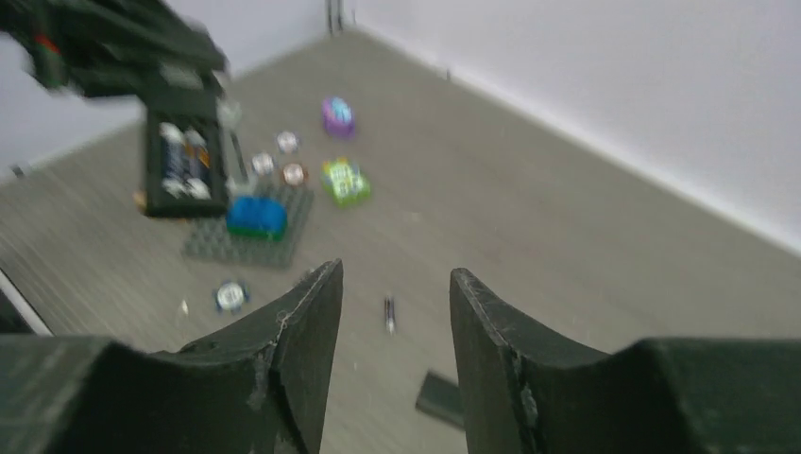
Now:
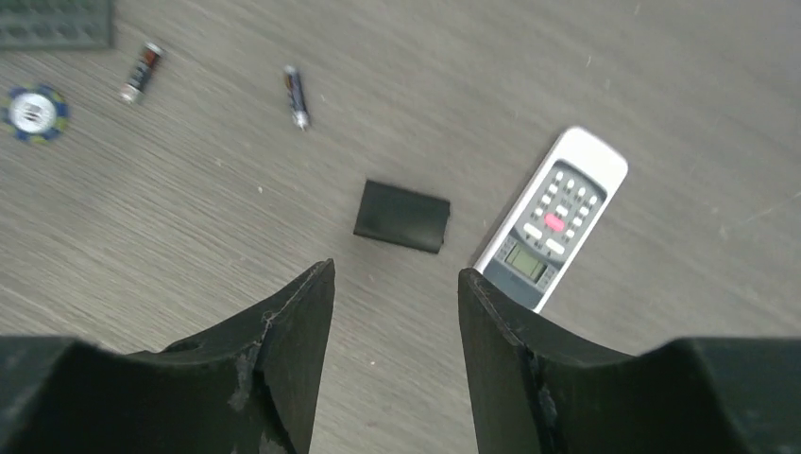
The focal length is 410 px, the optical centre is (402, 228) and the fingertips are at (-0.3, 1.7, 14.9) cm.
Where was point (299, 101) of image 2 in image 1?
[392, 316]
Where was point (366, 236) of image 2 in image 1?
[424, 411]
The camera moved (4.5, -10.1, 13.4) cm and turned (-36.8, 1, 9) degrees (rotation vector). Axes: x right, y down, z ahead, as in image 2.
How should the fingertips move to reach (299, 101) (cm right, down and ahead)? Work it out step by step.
Same point in image 1: (392, 316)
Lens distortion: small
Corrected for the turn = (392, 316) rotated by (36.8, -1, -9) degrees = (376, 42)
Disparity in x = 376 − 299 = 77 px
Pixels from centre = 376 − 402 = -26 px
Depth = (focal length × move right − pixels from centre × move ahead) ÷ disparity = (410 × 4.5 − (-26) × 13.4) ÷ 77 = (1845 − (-348.4)) ÷ 77 = 2193.4 ÷ 77 = 28.5 cm
Right of the camera = (x − centre x) × depth ÷ focal length = (299 − 402) × 28.5 ÷ 410 = -7.2 cm
Down from the camera = (y − centre y) × depth ÷ focal length = (101 − 228) × 28.5 ÷ 410 = -8.8 cm
From the fingertips = (right, down, depth) − fingertips = (-7.2, -8.8, 28.5) − (-0.3, 1.7, 14.9) = (-6.9, -10.5, 13.6) cm
Between the fingers? no
